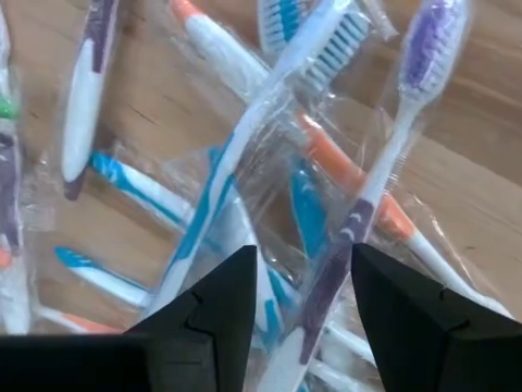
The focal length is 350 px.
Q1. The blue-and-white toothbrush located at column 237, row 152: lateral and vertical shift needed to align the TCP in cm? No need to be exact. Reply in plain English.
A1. The horizontal and vertical correction to target the blue-and-white toothbrush located at column 237, row 152 is 2 centimeters left and 3 centimeters up.

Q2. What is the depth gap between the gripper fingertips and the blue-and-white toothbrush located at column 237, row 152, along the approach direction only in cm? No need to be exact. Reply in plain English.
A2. Along where the gripper points, the separation between its tips and the blue-and-white toothbrush located at column 237, row 152 is 2 centimeters.

